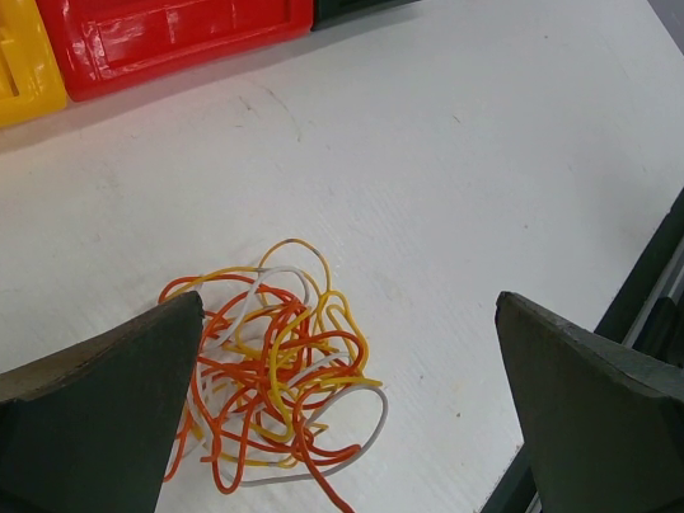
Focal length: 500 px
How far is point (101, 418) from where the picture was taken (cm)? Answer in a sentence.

Relative to the camera, point (101, 418) sits at a depth of 9.2 centimeters.

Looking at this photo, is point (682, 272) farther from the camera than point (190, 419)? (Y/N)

Y

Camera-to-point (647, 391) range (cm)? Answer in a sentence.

Point (647, 391) sits 7.6 centimeters from the camera.

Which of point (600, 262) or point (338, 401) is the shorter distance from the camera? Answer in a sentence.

Of point (600, 262) and point (338, 401), the camera is closer to point (338, 401).

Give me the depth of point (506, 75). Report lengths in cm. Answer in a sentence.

The estimated depth of point (506, 75) from the camera is 36.1 centimeters.

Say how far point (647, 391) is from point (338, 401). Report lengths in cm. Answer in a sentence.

As the crow flies, point (647, 391) to point (338, 401) is 16.6 centimeters.

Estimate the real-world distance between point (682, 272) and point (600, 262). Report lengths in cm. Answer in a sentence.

Taking depth into account, point (682, 272) and point (600, 262) are 9.7 centimeters apart.

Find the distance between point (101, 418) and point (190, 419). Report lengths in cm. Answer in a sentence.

The distance from point (101, 418) to point (190, 419) is 11.0 centimeters.

